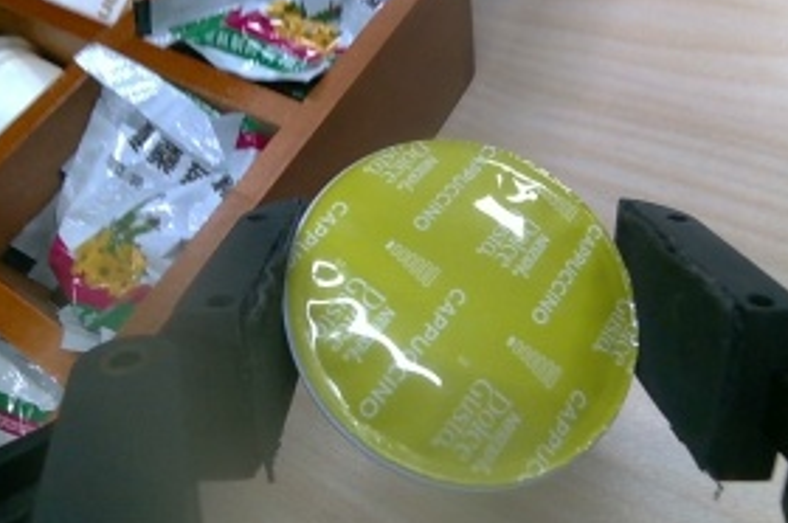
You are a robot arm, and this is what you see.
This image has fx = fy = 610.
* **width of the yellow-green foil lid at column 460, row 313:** 49 mm
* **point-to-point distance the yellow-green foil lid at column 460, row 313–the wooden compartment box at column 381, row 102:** 79 mm
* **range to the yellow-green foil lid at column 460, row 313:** 83 mm
